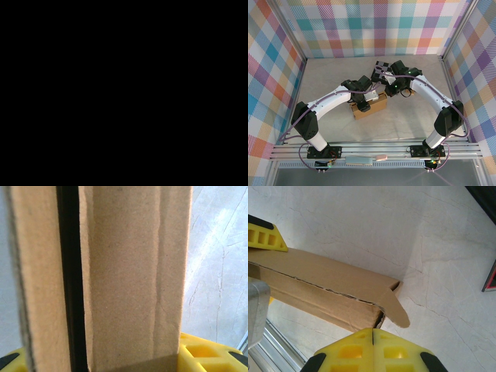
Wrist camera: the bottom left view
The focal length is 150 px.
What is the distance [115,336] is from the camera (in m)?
0.057

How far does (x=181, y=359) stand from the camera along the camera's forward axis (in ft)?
0.199

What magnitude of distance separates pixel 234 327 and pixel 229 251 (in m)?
0.106

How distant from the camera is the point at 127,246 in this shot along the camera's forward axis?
51mm

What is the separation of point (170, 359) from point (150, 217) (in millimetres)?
55

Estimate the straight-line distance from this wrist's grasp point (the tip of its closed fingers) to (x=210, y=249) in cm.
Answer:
16.3

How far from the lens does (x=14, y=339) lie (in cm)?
22.1

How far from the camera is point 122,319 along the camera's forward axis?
5.6 cm

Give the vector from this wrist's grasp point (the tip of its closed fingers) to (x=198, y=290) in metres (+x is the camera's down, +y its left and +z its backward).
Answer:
(-0.021, -0.101, -0.107)

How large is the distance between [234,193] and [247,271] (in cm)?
9.5

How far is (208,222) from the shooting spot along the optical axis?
18.2cm

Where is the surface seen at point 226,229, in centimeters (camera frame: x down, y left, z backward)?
(-6.1, -12.8, -18.3)

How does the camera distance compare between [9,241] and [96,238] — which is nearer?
[96,238]

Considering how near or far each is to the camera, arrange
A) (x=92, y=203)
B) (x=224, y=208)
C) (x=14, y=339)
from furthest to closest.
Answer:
1. (x=14, y=339)
2. (x=224, y=208)
3. (x=92, y=203)

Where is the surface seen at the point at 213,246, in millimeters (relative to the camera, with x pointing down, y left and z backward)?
(-41, -114, -188)

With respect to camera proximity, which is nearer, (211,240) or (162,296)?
(162,296)

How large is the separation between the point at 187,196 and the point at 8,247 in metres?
0.222

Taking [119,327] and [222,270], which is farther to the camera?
[222,270]

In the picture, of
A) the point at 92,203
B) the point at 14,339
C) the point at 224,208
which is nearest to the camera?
the point at 92,203

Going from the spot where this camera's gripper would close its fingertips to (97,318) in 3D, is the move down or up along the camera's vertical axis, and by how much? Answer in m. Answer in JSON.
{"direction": "up", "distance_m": 0.021}

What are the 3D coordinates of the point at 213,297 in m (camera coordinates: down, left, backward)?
(0.024, -0.122, -0.201)

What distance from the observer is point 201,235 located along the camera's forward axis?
0.609 feet

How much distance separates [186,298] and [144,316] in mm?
166

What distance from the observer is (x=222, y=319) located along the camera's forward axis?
0.207m

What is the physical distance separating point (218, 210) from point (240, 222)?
31 millimetres

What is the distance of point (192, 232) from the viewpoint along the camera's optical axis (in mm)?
185

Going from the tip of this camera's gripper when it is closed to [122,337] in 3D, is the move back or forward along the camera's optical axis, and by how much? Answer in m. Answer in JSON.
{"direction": "back", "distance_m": 0.035}
